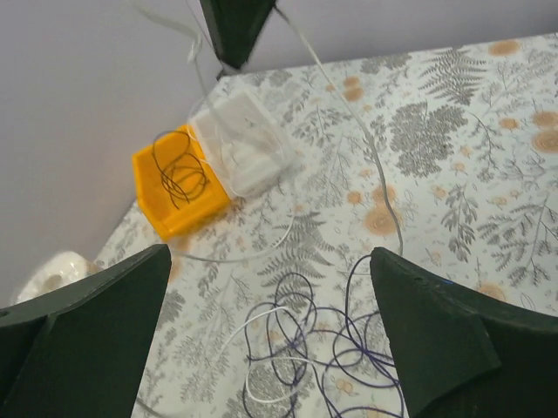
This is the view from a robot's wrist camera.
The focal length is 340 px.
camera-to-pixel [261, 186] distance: 54.8 centimetres
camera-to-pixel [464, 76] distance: 52.6 centimetres
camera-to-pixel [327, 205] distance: 47.5 centimetres
